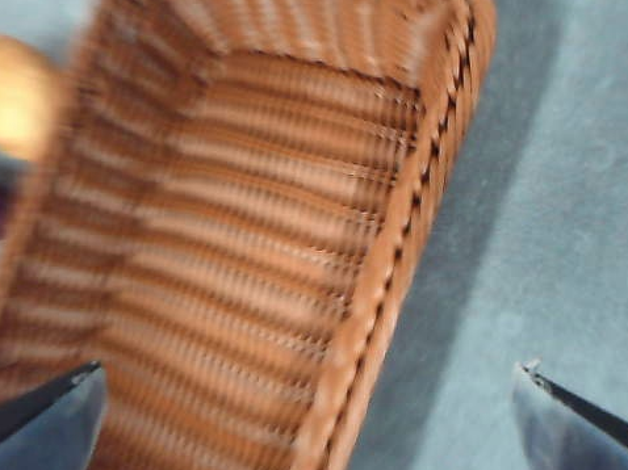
Operator: The basket @ (247, 268) is how far from the camera?
a. 142 mm
b. 302 mm
c. 643 mm
d. 1371 mm
Robot: b
Operator: Tell which is farther away: the potato @ (3, 95) or the point at (5, 254).
a. the point at (5, 254)
b. the potato @ (3, 95)
Robot: b
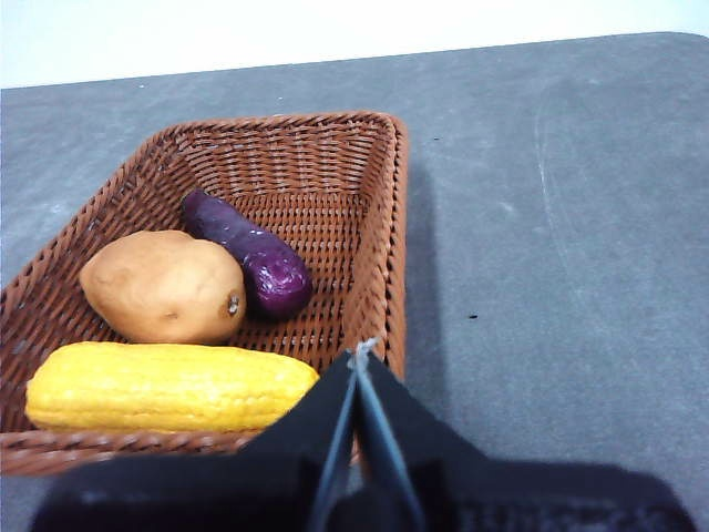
Operator: The potato @ (164, 286) is how far from the camera?
a. 320 mm
b. 453 mm
c. 227 mm
d. 160 mm
Robot: c
Operator: Tell which is farther away: the point at (645, 173) or the eggplant @ (246, 252).
a. the eggplant @ (246, 252)
b. the point at (645, 173)
Robot: b
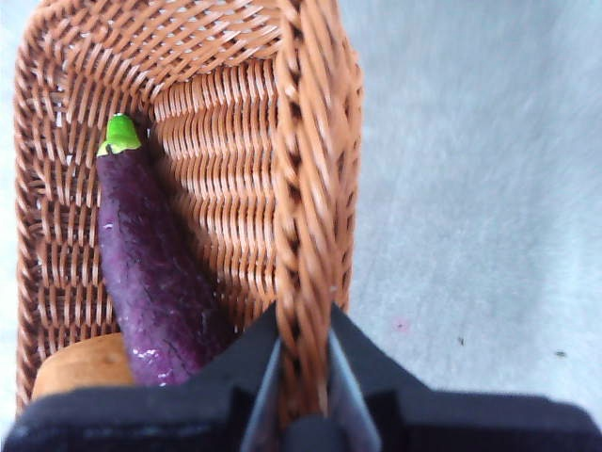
Operator: The point at (52, 183) is how far from the camera?
a. 227 mm
b. 454 mm
Robot: a
Operator: Tell which is farther away: the long glossy dark purple eggplant @ (151, 273) or the point at (319, 257).
a. the point at (319, 257)
b. the long glossy dark purple eggplant @ (151, 273)
Robot: b
